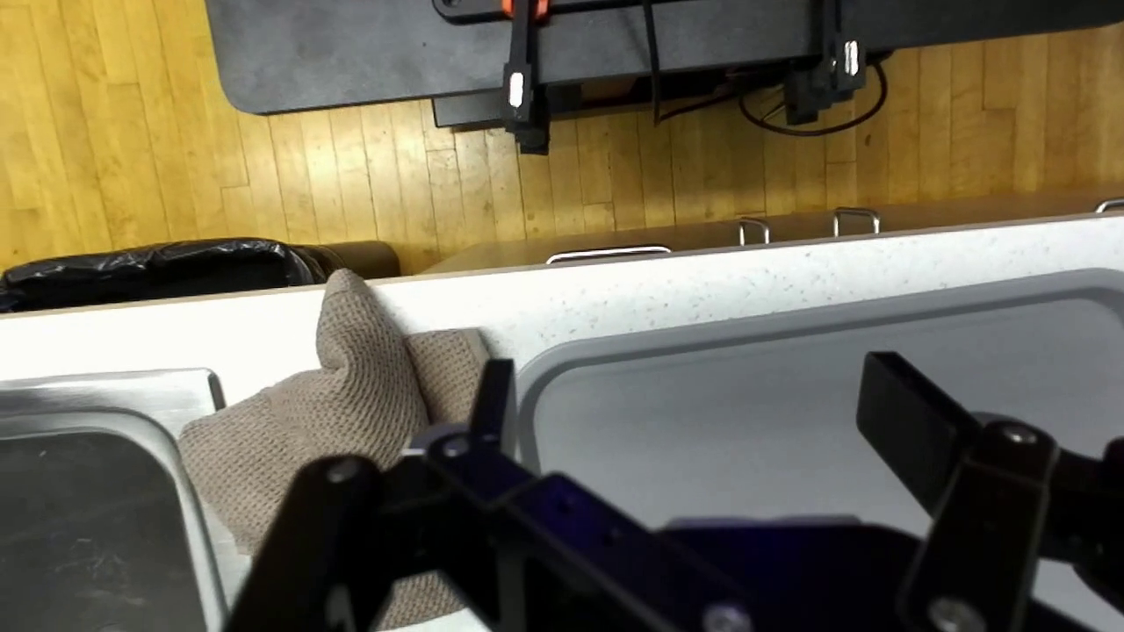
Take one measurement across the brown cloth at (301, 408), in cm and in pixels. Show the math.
Real span ≈ 15.4 cm
Endpoints: (191, 479), (418, 334)
Span in pixels = √((418 − 191)² + (479 − 334)²) = 269 px
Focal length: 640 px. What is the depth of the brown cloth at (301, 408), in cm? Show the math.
Depth = focal length × real span ÷ span in pixels = 640 × 15.4 ÷ 269 = 36.6 cm
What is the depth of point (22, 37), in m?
1.210
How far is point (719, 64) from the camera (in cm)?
41.1
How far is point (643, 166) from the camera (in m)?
1.238
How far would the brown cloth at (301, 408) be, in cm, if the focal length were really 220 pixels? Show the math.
Depth = focal length × real span ÷ span in pixels = 220 × 15.4 ÷ 269 = 12.6 cm
